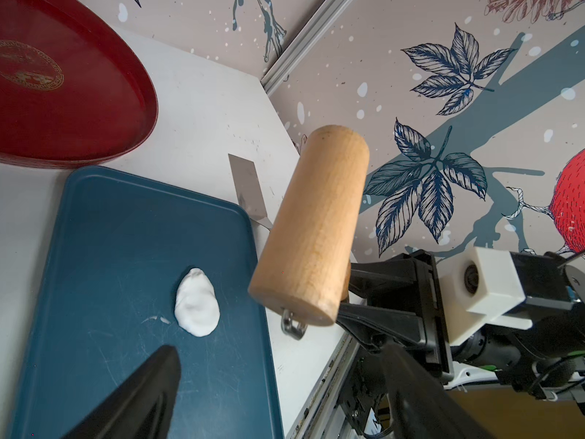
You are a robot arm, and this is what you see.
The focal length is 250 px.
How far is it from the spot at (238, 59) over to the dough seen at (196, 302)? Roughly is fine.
approximately 67 cm
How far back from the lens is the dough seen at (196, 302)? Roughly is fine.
approximately 31 cm
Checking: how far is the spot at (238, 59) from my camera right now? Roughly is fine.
approximately 71 cm
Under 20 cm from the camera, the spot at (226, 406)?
no
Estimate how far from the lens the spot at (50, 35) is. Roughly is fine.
approximately 33 cm
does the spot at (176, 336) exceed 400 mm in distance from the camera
no
